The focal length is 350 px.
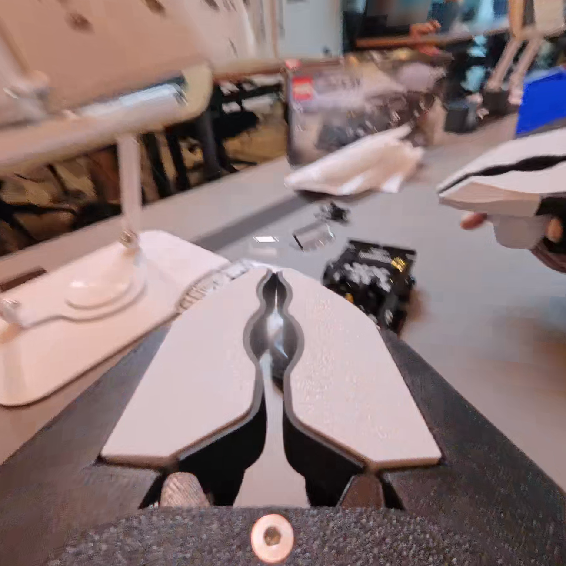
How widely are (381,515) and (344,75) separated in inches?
24.39

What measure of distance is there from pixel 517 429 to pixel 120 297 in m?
0.326

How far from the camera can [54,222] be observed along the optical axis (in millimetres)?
2292

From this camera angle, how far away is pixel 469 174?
23.5 centimetres

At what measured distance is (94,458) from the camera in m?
0.061

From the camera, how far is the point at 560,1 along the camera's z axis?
0.990m

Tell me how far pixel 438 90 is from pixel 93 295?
1.994ft

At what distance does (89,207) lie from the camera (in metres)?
2.073

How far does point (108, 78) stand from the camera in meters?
0.230

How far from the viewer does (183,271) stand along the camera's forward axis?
1.207 ft

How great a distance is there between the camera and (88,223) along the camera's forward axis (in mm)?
2019

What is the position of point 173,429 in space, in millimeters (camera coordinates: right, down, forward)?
(-21, 29, 66)

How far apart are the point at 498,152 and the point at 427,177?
0.328 meters

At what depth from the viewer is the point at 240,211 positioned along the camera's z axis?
0.494 metres

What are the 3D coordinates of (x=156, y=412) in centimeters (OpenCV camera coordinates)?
(-2.6, 2.6, 6.9)

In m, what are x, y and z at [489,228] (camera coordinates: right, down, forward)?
(0.234, -0.061, 0.405)
